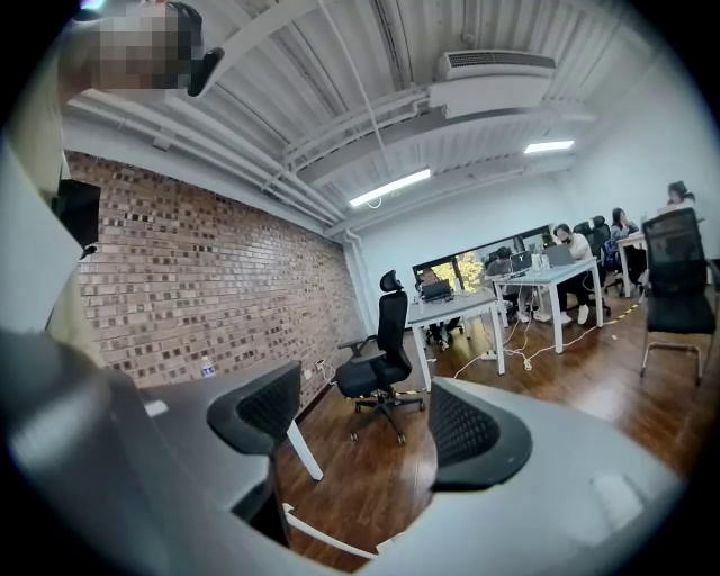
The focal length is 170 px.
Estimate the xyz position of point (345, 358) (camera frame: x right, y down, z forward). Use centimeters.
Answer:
(-25.4, 123.8, 260.5)

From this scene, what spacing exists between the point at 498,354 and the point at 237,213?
2.816 m

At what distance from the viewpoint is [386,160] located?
2000 mm

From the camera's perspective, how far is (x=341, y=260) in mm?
3618

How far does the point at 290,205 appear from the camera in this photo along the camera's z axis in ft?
7.647

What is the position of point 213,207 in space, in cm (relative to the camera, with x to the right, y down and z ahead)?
(-132.5, -66.3, 115.9)

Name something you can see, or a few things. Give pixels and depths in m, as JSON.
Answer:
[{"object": "distant office chair", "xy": [377, 361], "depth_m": 1.027}]

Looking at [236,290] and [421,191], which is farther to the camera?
[421,191]

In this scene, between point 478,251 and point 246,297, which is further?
point 478,251

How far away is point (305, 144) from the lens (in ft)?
4.545

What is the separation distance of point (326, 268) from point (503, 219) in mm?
3746

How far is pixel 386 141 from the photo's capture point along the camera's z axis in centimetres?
164.2

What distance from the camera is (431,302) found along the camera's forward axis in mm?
2009

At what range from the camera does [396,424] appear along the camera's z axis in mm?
997

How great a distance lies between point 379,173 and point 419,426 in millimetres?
3315

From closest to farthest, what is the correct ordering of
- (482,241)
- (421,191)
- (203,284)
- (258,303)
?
(203,284) → (258,303) → (421,191) → (482,241)

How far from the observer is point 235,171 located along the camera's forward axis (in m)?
1.213

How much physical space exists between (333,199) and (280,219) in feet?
4.263
